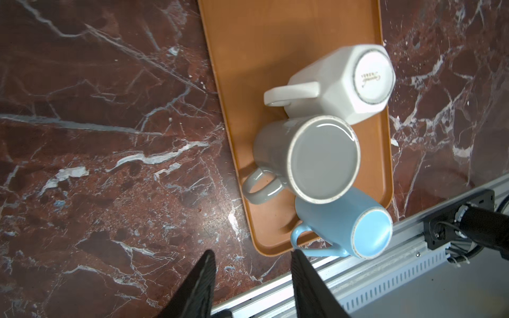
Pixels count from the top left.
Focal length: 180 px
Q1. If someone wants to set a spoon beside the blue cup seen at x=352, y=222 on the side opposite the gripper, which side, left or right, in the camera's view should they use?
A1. right

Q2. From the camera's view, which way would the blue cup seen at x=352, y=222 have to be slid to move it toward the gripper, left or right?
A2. left

